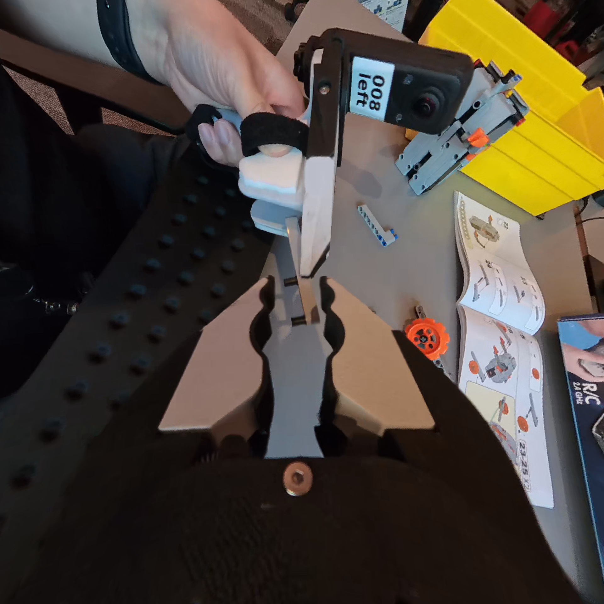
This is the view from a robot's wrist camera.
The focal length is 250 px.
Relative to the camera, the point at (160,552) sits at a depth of 4.1 centimeters.
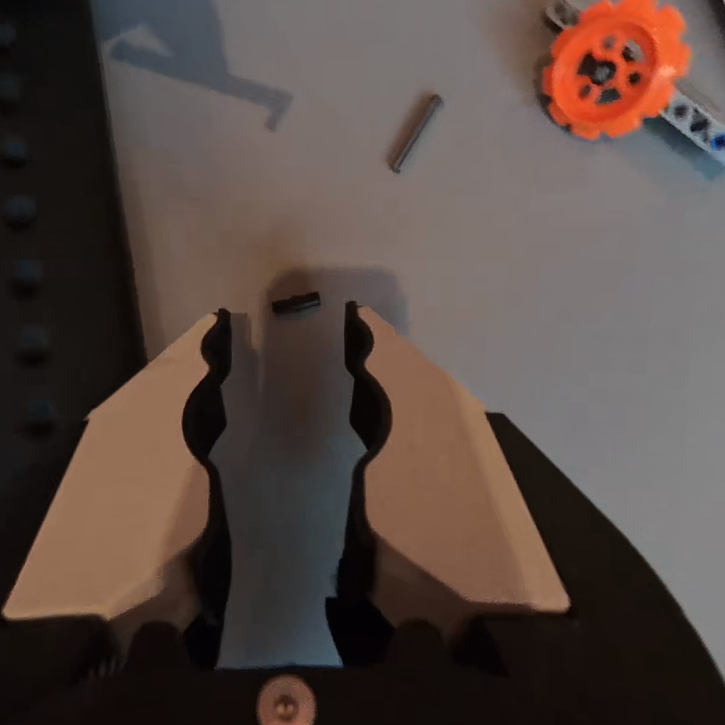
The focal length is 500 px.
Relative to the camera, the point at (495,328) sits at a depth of 17.6 centimeters.
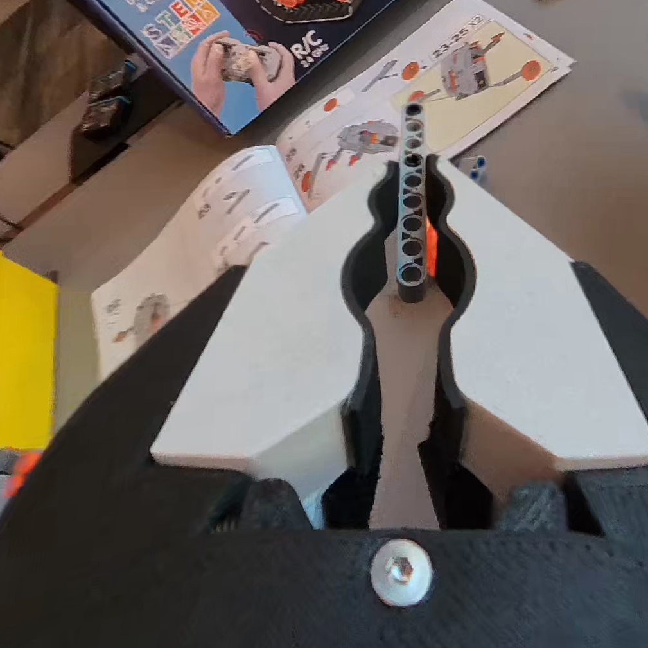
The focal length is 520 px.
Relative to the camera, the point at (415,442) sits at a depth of 24.9 centimeters.
